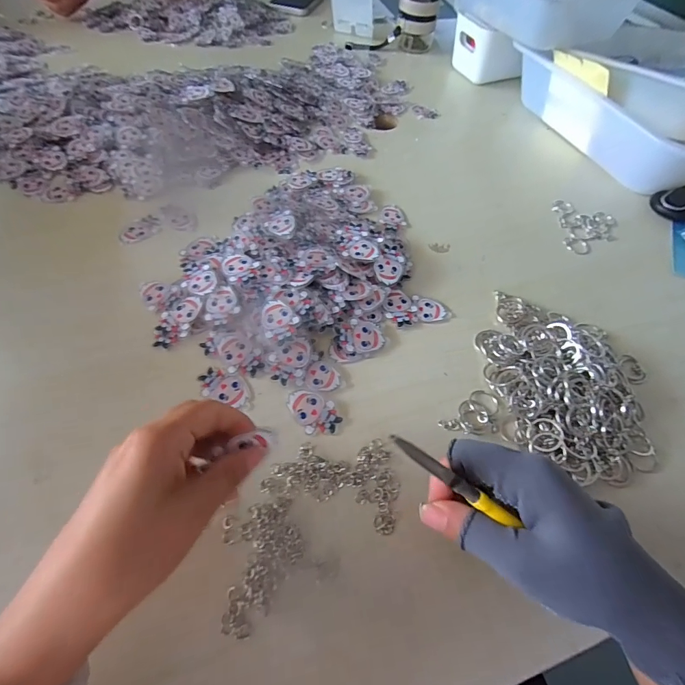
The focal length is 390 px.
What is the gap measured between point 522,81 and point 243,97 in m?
0.417

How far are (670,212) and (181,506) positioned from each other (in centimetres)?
57.6

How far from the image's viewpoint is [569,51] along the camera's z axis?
0.478 m

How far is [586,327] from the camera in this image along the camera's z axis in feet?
1.186

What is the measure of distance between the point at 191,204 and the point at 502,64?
0.518 m

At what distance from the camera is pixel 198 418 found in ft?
0.719

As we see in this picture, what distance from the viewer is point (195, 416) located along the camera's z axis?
8.58 inches

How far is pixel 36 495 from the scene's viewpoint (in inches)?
11.15

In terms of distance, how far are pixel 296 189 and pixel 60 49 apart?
52.4cm

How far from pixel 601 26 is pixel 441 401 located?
561mm

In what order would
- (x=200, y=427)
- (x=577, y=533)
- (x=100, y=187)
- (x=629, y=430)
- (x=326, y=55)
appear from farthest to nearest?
(x=326, y=55)
(x=100, y=187)
(x=629, y=430)
(x=200, y=427)
(x=577, y=533)

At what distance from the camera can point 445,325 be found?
362 millimetres

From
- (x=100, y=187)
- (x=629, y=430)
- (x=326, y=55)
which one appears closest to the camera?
(x=629, y=430)

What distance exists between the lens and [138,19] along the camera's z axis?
678 mm

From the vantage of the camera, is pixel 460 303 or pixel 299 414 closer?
pixel 299 414

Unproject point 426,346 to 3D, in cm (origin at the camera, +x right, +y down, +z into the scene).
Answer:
(7.5, 0.3, 35.0)

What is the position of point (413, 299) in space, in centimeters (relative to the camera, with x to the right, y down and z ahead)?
(6.8, -4.2, 37.5)

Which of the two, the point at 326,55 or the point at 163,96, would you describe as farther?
the point at 326,55

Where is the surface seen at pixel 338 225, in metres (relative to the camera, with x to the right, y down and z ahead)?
(-0.004, -0.123, 0.408)

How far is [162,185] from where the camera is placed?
45.2cm

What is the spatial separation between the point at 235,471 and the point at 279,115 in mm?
480

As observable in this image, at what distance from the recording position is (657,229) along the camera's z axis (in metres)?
0.448

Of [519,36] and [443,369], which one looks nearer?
[443,369]
